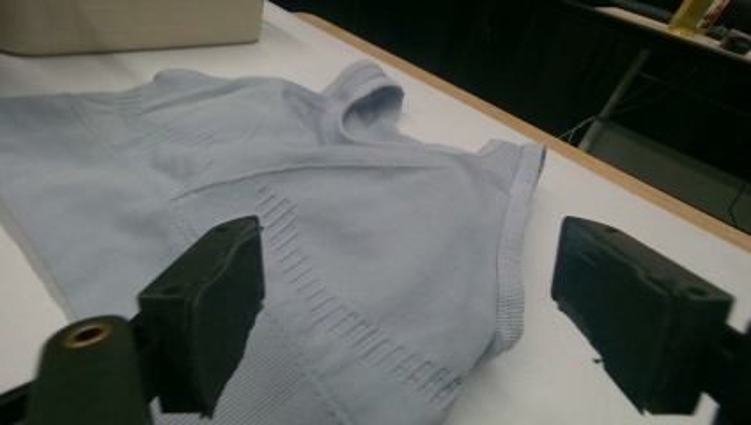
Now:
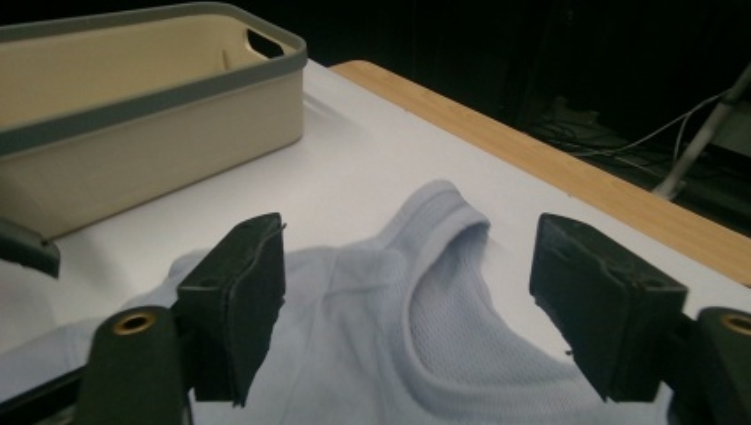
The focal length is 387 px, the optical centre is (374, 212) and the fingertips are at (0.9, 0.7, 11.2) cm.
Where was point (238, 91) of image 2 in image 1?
out of view
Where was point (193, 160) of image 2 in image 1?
[169, 26]
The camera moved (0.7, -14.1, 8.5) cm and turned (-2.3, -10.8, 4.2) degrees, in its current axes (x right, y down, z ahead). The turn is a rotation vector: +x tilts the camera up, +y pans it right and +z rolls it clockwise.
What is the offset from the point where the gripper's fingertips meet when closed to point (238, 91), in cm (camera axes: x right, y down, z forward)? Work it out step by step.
Same point in image 1: out of view, so can't triangulate
Depth ≈ 29.8 cm
Right of the camera ≈ -10.6 cm
Down from the camera ≈ -9.4 cm
From the fingertips = (right, down, depth) − fingertips = (-10.6, -9.4, 29.8) − (0.9, 0.7, 11.2) = (-11.5, -10.1, 18.6) cm
Would the fingertips close on that exact spot? no
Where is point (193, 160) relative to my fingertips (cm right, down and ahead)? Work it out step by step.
Same point in image 1: (169, 26)
Lens distortion: small
Without the rotation = (169, 26) rotated by (2.3, 10.8, -4.2) degrees = (240, 34)
Parallax in y = 34 − 160 = -126 px
Pixels from centre = 34 − 212 = -178 px
Depth = (focal length × move down − pixels from centre × move ahead) / parallax = (387 × (-14.1) − (-178) × 8.5) / (-126) = (-5456.7 − (-1513)) / (-126) = -3943.7 / (-126) = 31.3 cm
Right of the camera = (x − centre x) × depth / focal length = (193 − 374) × 31.3 / 387 = -14.6 cm
Down from the camera = (y − centre y) × depth / focal length = (160 − 212) × 31.3 / 387 = -4.2 cm
From the fingertips = (right, down, depth) − fingertips = (-14.6, -4.2, 31.3) − (0.9, 0.7, 11.2) = (-15.5, -4.9, 20.1) cm
Would the fingertips close on that exact spot? no
